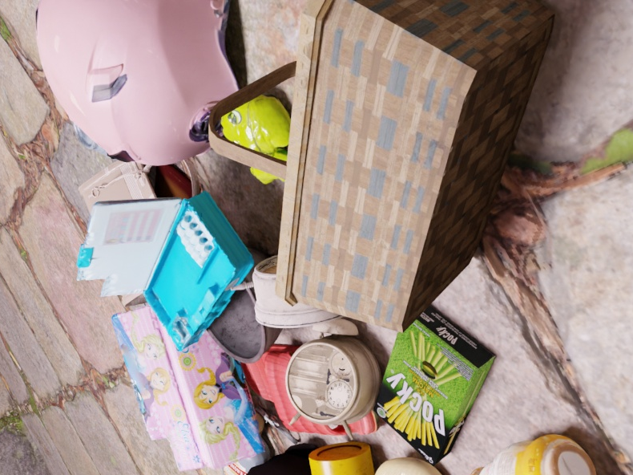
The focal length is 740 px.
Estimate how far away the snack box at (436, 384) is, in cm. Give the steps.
Opposite edges: (458, 325), (401, 436)
Physical size across the view: about 11.4 cm
Apparent size = sqrt((458 - 401)^2 + (436 - 325)^2) = 125 px
Distance = focal length * physical size / apparent size = 740 * 11.4 / 125 = 67.5 cm
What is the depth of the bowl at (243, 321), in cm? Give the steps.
Opposite edges: (226, 307), (268, 350)
Physical size across the view: about 6.8 cm
Apparent size = sqrt((268 - 226)^2 + (350 - 307)^2) = 60 px
Distance = focal length * physical size / apparent size = 740 * 6.8 / 60 = 83.9 cm
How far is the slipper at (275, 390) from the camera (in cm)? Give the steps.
Opposite edges: (270, 348), (374, 432)
Physical size across the view: about 15.5 cm
Apparent size = sqrt((374 - 270)^2 + (432 - 348)^2) = 134 px
Distance = focal length * physical size / apparent size = 740 * 15.5 / 134 = 85.6 cm
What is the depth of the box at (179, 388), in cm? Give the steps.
Opposite edges: (148, 305), (202, 468)
Physical size across the view: about 22.0 cm
Apparent size = sqrt((202 - 148)^2 + (468 - 305)^2) = 172 px
Distance = focal length * physical size / apparent size = 740 * 22.0 / 172 = 94.7 cm
